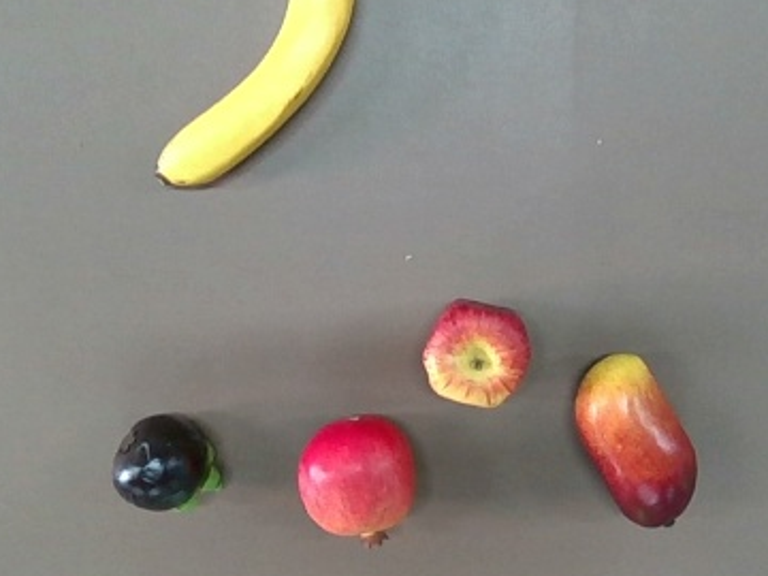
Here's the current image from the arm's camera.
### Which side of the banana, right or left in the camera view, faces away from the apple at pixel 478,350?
left

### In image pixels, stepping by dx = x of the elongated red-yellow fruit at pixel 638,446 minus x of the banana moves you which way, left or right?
right

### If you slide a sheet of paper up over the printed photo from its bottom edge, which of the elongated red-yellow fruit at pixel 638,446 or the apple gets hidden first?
the elongated red-yellow fruit

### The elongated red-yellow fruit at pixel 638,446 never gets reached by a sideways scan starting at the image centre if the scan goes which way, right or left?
left

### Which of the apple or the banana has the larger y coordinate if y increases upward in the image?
the banana

